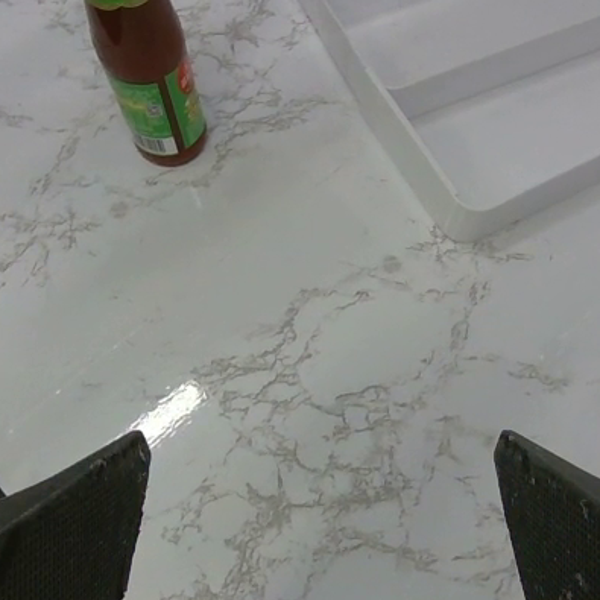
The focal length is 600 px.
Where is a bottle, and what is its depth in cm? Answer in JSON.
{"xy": [138, 37], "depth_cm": 32.5}
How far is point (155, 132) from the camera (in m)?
0.392
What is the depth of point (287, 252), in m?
0.408
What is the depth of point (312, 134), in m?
0.439
